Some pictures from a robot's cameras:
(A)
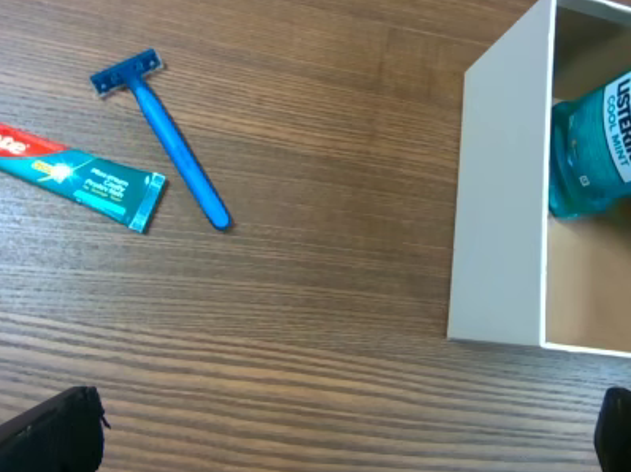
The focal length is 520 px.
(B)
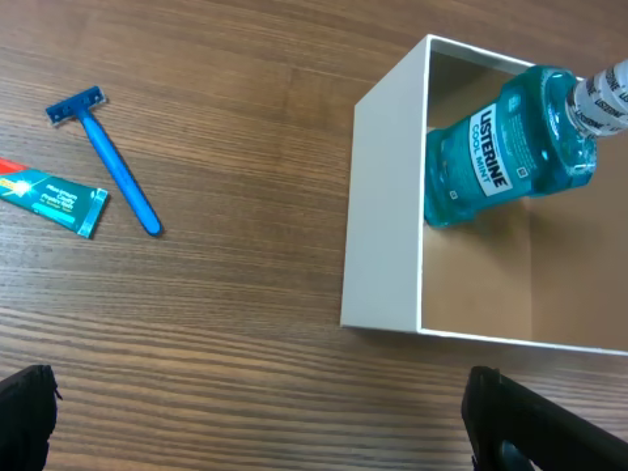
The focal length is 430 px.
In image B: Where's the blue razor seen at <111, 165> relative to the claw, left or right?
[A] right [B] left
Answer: B
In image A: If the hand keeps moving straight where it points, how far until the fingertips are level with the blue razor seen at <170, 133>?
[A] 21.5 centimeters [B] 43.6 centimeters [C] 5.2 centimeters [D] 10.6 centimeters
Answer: A
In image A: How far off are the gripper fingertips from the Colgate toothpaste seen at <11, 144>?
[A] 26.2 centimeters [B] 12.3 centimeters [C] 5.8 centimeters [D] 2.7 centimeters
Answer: A
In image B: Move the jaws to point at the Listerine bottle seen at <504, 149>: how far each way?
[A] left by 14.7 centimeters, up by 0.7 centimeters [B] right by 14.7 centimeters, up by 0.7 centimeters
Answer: B
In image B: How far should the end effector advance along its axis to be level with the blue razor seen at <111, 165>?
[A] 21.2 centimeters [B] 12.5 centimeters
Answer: A
